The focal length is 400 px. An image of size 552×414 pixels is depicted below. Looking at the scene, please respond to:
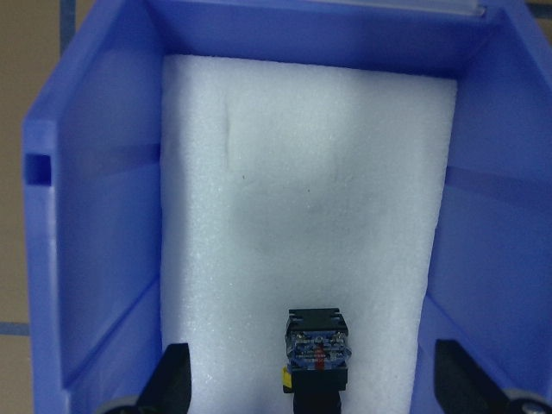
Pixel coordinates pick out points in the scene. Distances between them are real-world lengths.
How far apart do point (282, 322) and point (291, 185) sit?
0.088 meters

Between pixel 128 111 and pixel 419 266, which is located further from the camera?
pixel 419 266

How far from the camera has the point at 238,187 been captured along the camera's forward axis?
241mm

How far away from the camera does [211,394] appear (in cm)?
26.3

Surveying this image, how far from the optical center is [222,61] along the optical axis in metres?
0.232

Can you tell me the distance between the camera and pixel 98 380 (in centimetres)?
18.1

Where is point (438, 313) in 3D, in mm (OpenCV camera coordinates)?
(95, 63, 238)

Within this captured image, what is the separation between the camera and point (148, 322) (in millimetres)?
238

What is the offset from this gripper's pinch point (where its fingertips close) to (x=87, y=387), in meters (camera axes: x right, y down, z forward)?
(-0.094, 0.019, 0.009)

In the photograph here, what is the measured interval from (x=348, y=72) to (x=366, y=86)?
1.4 centimetres

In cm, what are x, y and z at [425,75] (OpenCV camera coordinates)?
(8.7, -7.8, 23.5)

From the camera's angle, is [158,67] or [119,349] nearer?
[119,349]

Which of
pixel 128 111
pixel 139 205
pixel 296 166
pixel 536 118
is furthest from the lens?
pixel 296 166

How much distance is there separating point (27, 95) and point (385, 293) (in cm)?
26.5

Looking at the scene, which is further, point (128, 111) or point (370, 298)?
point (370, 298)

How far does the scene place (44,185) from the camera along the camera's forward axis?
0.133 m

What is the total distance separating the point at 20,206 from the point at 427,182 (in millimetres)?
271

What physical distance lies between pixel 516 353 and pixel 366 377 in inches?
4.57

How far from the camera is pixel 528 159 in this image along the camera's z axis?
17.2 cm

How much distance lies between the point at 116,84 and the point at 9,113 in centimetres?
13.6

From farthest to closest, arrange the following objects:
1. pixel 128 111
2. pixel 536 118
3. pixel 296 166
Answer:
pixel 296 166, pixel 128 111, pixel 536 118

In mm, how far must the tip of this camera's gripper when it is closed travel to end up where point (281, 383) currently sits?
119

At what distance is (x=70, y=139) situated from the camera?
0.464 ft

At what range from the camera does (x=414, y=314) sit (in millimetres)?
257

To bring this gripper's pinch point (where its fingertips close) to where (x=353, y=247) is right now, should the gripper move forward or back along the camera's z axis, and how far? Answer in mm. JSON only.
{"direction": "forward", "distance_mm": 88}

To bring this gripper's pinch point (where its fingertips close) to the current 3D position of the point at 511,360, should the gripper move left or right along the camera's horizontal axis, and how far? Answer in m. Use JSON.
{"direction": "right", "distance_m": 0.088}

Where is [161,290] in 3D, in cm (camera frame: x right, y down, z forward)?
(-7.3, 5.1, 25.1)
